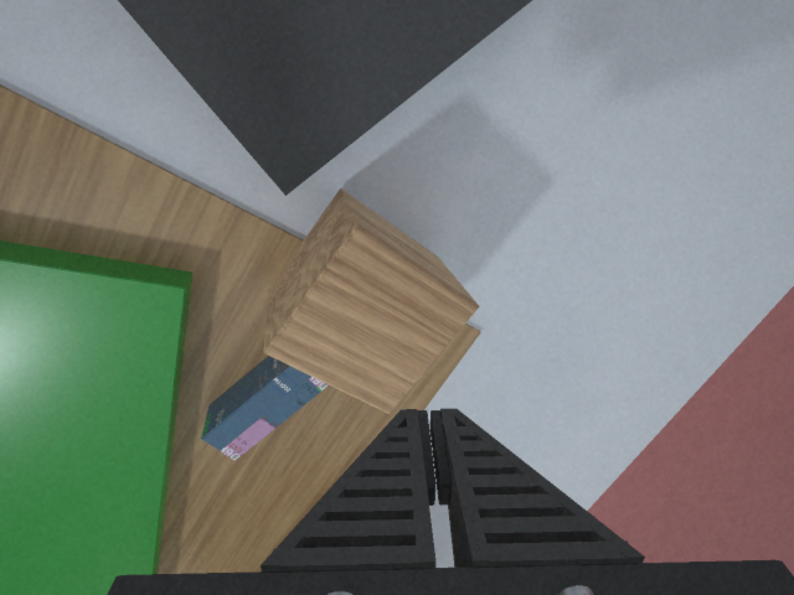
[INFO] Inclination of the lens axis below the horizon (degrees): 62
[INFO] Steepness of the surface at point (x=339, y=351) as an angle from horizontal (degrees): 0
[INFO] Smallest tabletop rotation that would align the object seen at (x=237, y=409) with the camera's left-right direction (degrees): 38
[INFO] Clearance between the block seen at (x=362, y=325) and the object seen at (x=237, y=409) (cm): 1.1
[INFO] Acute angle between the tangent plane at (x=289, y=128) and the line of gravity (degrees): 90
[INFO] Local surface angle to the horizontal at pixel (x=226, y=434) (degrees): 0
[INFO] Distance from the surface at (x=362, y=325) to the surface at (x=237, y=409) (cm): 7.9
